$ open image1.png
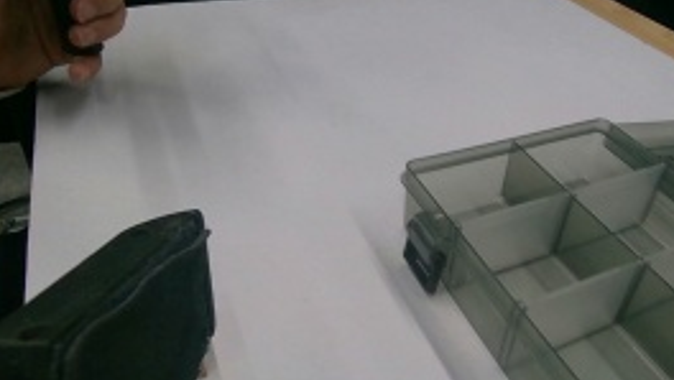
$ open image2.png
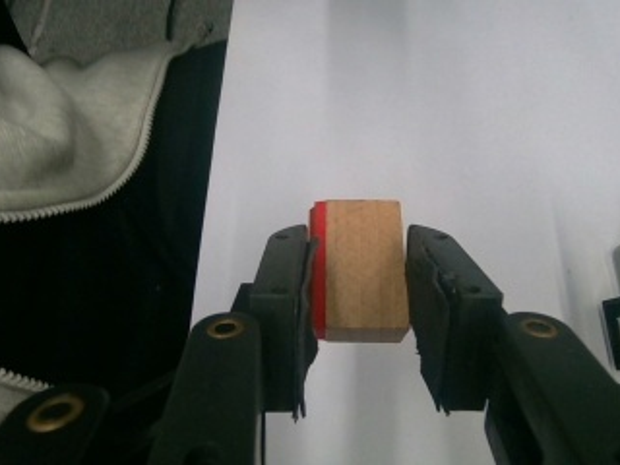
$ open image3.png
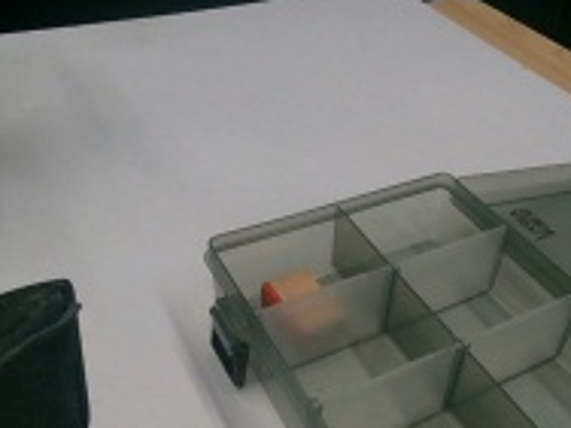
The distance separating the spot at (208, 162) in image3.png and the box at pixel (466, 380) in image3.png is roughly 226 mm.
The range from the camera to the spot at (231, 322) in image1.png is 249 mm.
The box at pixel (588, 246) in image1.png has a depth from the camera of 245 mm.
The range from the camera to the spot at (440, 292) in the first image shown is 258 mm.
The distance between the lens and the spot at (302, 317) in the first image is 250 mm.
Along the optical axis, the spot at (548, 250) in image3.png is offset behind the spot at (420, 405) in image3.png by 77 mm.
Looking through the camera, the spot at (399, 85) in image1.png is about 418 mm away.
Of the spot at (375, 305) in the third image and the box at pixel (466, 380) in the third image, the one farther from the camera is the spot at (375, 305) in the third image.
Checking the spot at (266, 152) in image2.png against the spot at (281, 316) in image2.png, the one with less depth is the spot at (281, 316) in image2.png.
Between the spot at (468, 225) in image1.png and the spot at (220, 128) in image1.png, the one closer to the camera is the spot at (468, 225) in image1.png.
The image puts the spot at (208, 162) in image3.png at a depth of 413 mm.
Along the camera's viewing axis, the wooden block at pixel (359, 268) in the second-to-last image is 88 mm out.
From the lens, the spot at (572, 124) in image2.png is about 196 mm away.
